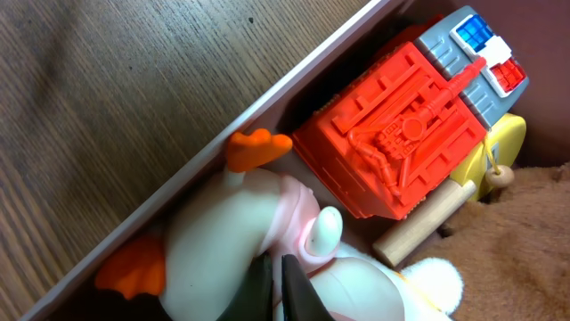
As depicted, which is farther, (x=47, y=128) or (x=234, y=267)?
(x=47, y=128)

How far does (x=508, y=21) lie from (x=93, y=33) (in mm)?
200

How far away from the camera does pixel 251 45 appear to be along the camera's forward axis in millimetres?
163

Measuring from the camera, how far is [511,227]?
0.397 feet

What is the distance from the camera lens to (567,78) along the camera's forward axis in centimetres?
12.1

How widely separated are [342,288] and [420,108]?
6.5cm

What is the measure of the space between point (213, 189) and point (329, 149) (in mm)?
43

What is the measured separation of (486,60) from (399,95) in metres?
0.033

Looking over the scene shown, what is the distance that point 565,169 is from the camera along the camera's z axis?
0.128 meters

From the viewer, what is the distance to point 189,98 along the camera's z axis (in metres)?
0.156

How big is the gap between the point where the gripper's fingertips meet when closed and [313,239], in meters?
0.014

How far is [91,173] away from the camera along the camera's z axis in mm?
147

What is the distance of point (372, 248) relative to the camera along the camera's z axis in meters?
0.151

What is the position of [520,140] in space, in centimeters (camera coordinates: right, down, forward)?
(12.6, -1.0, 15.1)

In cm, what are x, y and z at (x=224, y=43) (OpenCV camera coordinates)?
(-3.2, -6.5, 16.2)

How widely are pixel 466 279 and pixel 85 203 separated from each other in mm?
180

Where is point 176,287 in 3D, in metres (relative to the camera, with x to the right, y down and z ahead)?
(-0.036, 0.043, 0.097)

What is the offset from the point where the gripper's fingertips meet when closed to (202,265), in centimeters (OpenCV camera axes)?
(-2.6, 0.1, 0.2)

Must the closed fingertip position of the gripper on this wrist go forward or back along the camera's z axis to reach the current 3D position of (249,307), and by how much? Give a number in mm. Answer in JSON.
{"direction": "back", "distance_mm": 35}

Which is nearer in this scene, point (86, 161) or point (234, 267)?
point (234, 267)

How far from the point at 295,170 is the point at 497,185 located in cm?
10.2

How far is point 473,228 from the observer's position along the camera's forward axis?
137 millimetres

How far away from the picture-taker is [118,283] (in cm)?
9.4

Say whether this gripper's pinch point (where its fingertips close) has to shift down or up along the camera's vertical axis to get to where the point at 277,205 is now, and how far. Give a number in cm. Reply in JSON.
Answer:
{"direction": "up", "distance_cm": 1.9}

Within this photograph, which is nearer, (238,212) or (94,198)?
(238,212)
